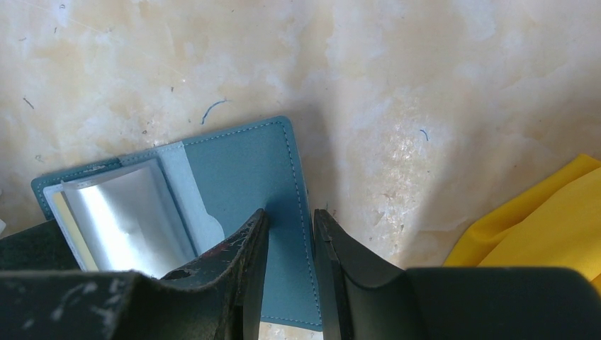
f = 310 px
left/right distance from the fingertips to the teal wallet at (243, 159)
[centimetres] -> Just about 2.5 centimetres to the left.
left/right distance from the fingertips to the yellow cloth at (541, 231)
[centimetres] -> Just about 9.4 centimetres to the right.
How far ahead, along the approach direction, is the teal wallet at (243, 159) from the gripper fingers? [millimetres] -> The teal wallet at (243, 159): 26 millimetres.
